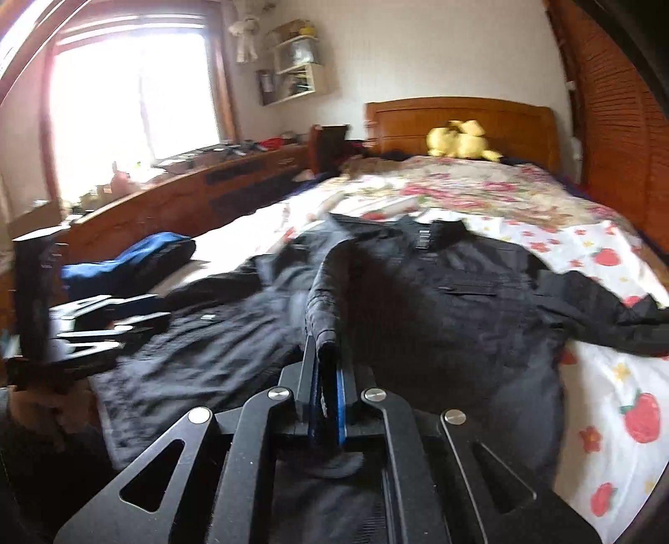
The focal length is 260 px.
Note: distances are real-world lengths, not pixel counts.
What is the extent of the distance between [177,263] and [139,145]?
1.35m

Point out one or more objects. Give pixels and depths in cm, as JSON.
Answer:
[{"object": "cuff", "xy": [322, 322], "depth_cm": 12.9}]

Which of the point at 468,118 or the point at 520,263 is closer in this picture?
the point at 520,263

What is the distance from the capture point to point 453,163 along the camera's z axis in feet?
3.95

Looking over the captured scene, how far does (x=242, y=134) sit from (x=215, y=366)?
2.04 metres

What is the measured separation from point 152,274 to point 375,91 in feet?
6.36

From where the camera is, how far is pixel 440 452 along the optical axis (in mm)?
57

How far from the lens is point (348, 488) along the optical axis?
130mm

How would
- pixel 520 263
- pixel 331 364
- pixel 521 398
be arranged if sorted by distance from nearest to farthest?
pixel 331 364, pixel 521 398, pixel 520 263

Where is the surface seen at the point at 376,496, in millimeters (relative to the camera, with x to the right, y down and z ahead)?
(32, 140, 123)

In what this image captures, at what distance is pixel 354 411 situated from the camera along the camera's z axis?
7.6 centimetres

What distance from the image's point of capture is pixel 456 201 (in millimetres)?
760

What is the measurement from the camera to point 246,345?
0.27 meters

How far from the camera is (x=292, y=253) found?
47.4 cm

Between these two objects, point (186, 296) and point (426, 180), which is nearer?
point (186, 296)

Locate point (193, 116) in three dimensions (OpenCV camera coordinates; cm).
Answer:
(-100.2, -122.9, 144.1)

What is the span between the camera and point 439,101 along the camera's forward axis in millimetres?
1331

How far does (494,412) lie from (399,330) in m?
0.14
